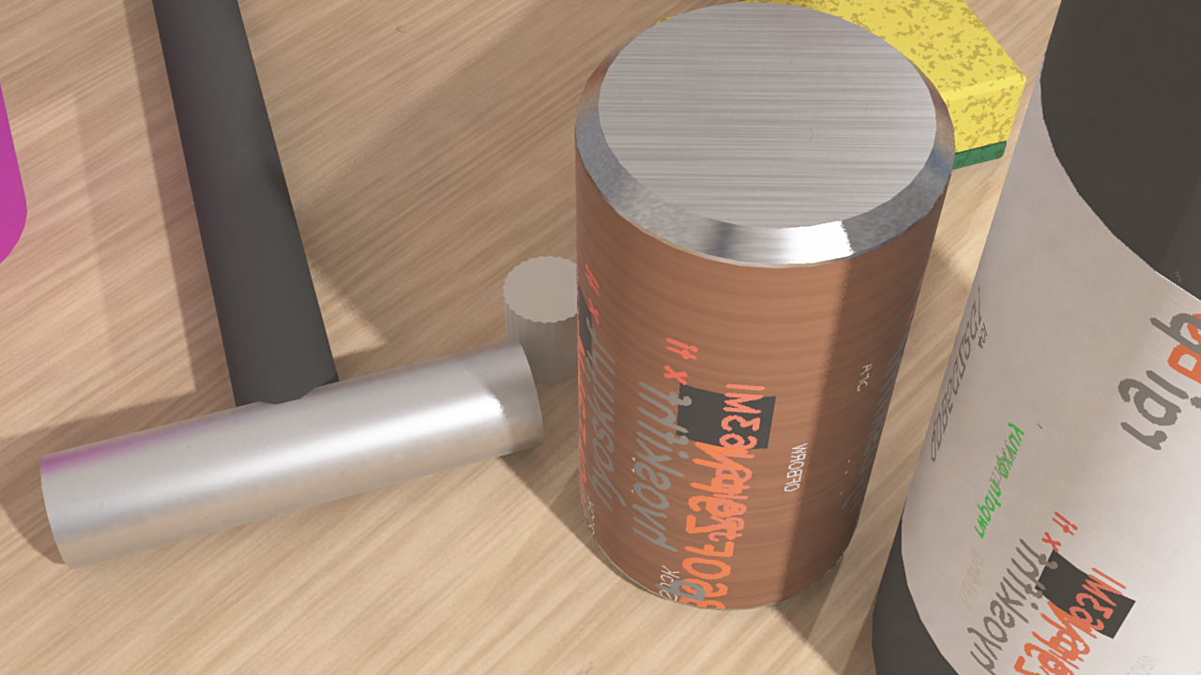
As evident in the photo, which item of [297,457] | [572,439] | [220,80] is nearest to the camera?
[297,457]

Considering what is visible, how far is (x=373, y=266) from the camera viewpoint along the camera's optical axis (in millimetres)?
386

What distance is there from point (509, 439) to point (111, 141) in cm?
17.0

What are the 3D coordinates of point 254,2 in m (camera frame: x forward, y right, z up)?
(0.458, -0.111, 0.108)

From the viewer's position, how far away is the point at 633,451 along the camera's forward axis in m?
0.282

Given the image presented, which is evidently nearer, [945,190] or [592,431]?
[945,190]

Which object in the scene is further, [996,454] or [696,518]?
[696,518]

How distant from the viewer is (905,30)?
402 mm

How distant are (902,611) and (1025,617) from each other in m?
0.048

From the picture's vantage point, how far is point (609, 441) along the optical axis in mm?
288

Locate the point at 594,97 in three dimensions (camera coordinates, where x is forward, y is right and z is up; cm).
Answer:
(24.8, -0.1, 4.2)

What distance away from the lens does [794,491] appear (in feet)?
0.921

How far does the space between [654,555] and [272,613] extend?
88 millimetres

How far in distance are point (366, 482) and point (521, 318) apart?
0.054 m

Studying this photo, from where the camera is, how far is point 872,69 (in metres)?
0.251

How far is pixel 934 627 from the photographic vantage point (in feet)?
0.883

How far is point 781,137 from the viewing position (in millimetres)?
240

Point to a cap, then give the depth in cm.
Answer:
(544, 316), 34.3 cm
